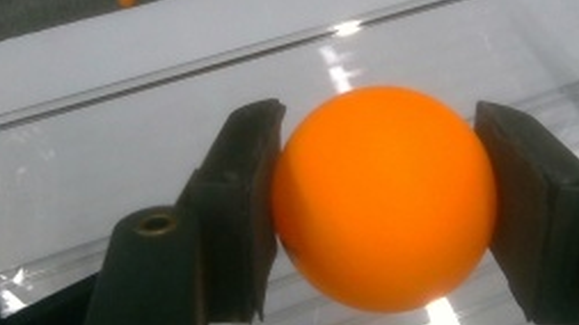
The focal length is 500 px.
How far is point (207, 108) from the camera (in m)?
0.201
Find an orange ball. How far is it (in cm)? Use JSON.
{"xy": [353, 218], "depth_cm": 7.5}
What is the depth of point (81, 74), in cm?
22.1
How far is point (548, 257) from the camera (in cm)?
7.1
